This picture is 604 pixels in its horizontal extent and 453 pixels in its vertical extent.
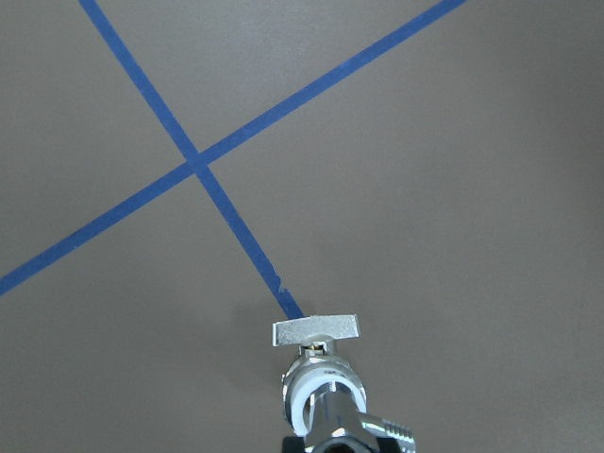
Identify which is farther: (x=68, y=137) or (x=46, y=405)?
(x=68, y=137)

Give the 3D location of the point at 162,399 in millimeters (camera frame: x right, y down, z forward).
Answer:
(-91, 114, 283)

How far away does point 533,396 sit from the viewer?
286 mm

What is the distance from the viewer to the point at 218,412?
28.2 cm

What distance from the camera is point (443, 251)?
0.30 meters

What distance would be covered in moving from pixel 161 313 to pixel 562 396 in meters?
0.27

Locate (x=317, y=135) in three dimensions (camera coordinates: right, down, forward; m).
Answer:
(0.011, -0.063, 0.305)

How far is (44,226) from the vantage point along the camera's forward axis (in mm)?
294

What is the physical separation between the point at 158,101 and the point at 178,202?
0.07m

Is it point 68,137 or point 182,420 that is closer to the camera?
point 182,420

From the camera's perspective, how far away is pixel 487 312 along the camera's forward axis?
0.958 feet

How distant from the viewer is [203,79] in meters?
0.31

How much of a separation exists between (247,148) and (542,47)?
22.5cm

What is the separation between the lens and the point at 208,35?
31.2 centimetres

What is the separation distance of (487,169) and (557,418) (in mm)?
171

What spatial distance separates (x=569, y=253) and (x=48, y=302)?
0.35m

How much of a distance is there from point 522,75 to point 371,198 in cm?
14.3

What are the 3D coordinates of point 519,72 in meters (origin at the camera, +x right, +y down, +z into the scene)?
(0.156, -0.110, 0.312)

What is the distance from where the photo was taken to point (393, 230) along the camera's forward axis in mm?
298

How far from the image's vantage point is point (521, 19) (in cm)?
31.7
